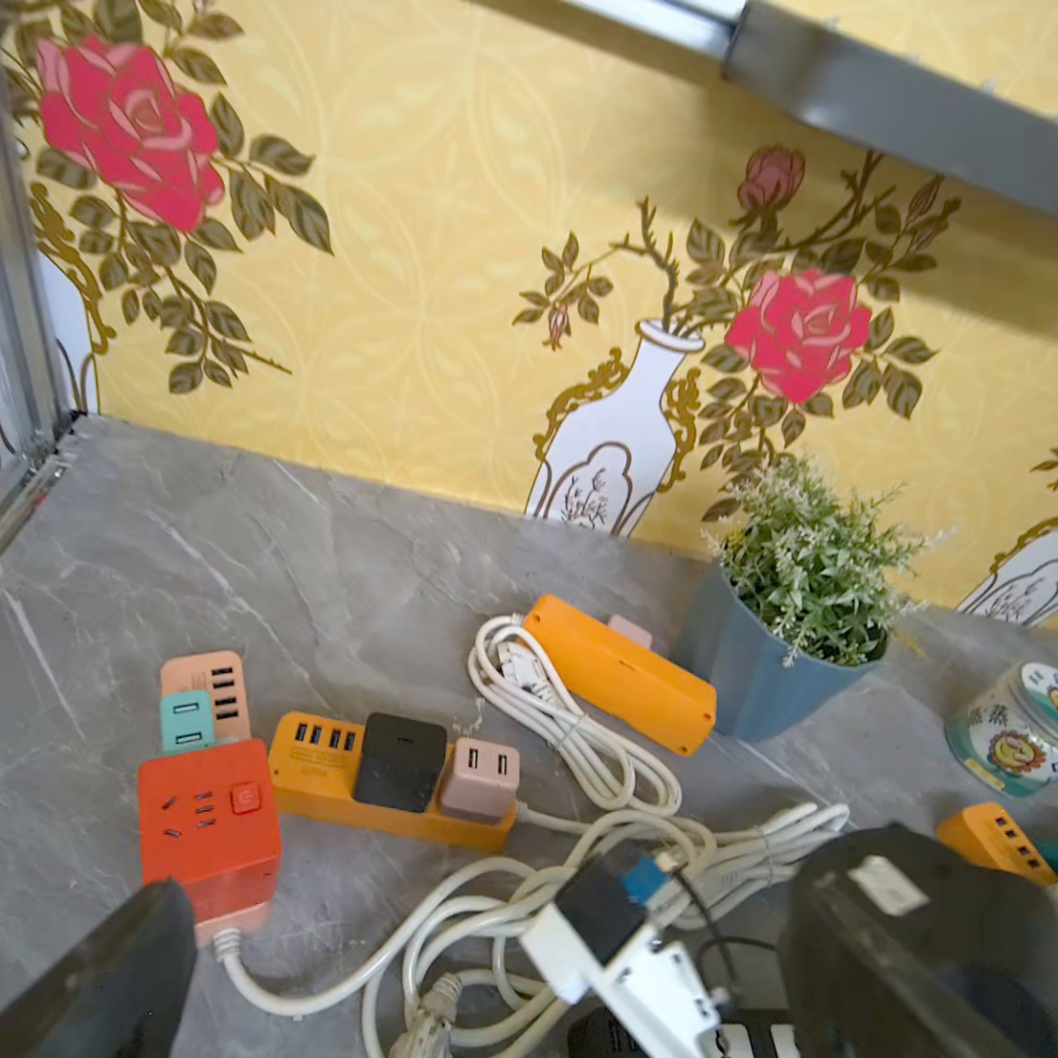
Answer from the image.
**Question:** What's your best estimate of how long the red cube socket located at x=206, y=831 is, in cm? Answer in a sentence.
**Answer:** It's about 8.5 cm long.

**Question:** In this image, which is closer: the orange strip located at x=317, y=780 or the red cube socket located at x=206, y=831? Answer in a sentence.
**Answer:** The red cube socket is nearer the lens.

